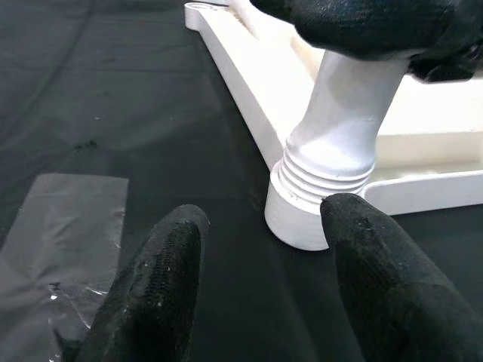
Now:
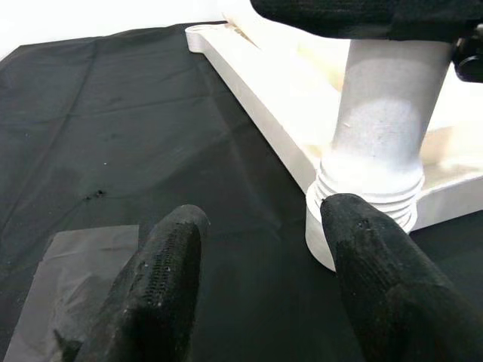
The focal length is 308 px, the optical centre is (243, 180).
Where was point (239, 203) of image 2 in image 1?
[224, 173]
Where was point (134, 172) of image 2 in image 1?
[126, 131]
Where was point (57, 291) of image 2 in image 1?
[44, 225]
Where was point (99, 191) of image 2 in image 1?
[91, 142]
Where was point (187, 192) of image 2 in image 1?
[176, 156]
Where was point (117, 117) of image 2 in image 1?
[111, 77]
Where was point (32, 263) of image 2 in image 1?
[19, 198]
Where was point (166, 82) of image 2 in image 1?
[162, 53]
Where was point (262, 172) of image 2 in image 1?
[248, 149]
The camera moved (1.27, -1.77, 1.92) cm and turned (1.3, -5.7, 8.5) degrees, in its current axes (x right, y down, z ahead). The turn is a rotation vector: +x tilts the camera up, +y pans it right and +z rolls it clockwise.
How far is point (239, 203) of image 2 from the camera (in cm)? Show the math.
Same point in image 1: (224, 173)
Lens distortion: small
Without the rotation = (224, 173) rotated by (-1.3, 5.7, -8.5) degrees = (254, 181)
Disparity in y = 181 - 203 = -22 px
Pixels from centre = 181 - 180 = 1 px
Depth = (focal length · move down - pixels from centre · move ahead) / disparity = (308 · (-1.77) - 1 · 1.92) / (-22) = (-545.16 - 1.92) / (-22) = -547.08 / (-22) = 24.9 cm
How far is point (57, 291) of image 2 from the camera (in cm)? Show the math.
Same point in image 1: (44, 225)
Lens distortion: small
Without the rotation = (44, 225) rotated by (-1.3, 5.7, -8.5) degrees = (93, 255)
Disparity in x = 93 - 57 = 36 px
Pixels from centre = 93 - 243 = -150 px
Depth = (focal length · move right - pixels from centre · move ahead) / disparity = (308 · 1.27 - (-150) · 1.92) / 36 = (391.16 - (-288)) / 36 = 679.16 / 36 = 18.9 cm
